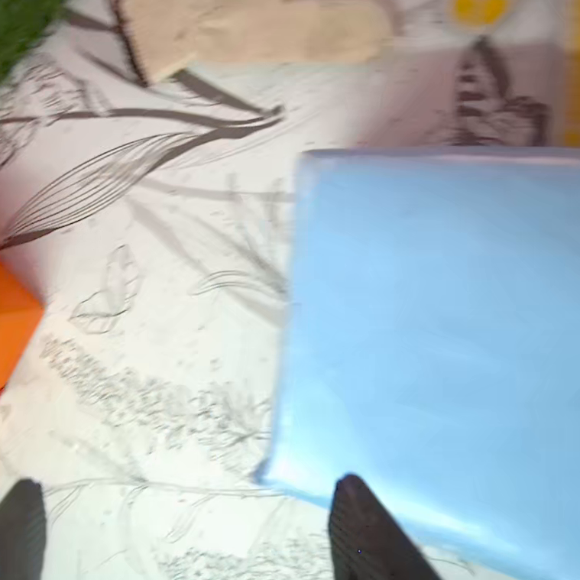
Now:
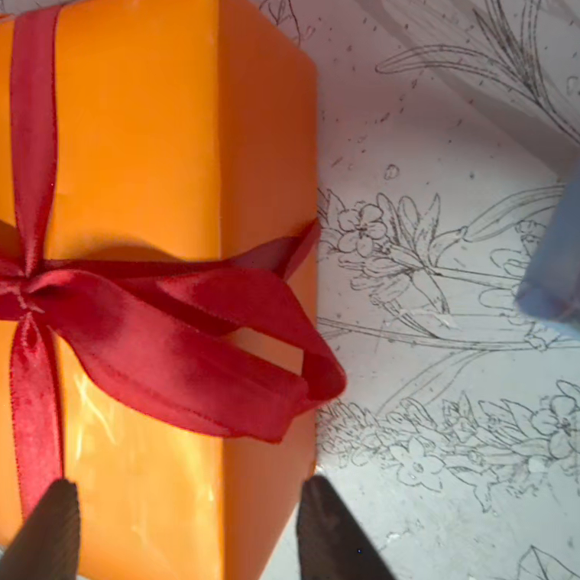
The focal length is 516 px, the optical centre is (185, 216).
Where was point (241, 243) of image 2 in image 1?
moved
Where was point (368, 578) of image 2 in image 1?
on the gripper
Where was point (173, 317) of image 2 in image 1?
moved
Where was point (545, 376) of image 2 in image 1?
hidden
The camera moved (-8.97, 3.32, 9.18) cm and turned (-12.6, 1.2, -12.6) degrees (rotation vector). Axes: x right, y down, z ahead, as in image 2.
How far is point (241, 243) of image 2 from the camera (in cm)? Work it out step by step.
In image 1: it moved, so can't triangulate
Estimated depth ~ 15.4 cm
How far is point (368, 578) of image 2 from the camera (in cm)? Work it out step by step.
In image 1: it moves with the camera, so can't triangulate
Estimated depth ~ 7.0 cm
